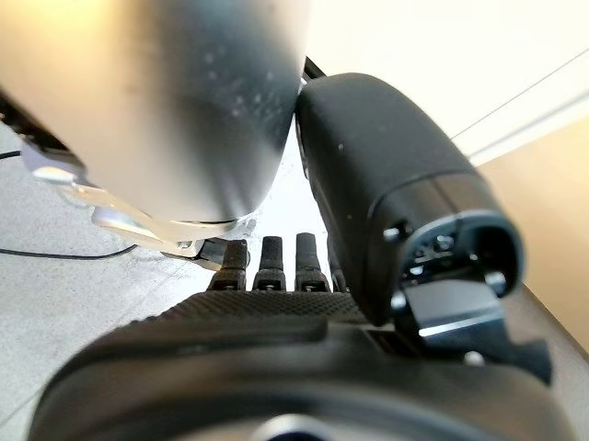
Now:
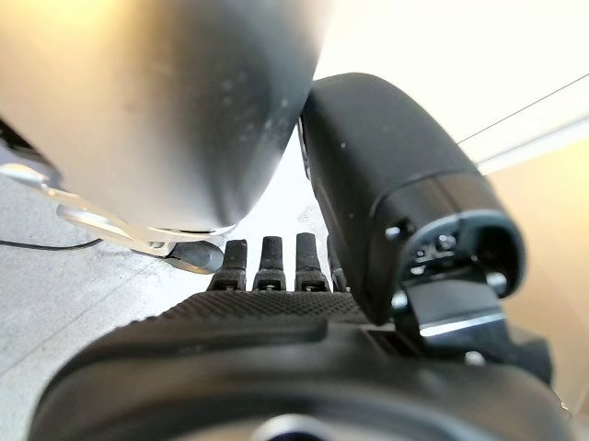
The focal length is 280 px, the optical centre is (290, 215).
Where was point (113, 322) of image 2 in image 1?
hidden
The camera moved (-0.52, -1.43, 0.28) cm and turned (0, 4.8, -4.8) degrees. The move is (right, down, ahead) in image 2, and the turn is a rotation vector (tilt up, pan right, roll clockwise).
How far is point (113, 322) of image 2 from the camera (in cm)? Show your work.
In image 1: hidden, so can't triangulate
Depth ≈ 60.5 cm
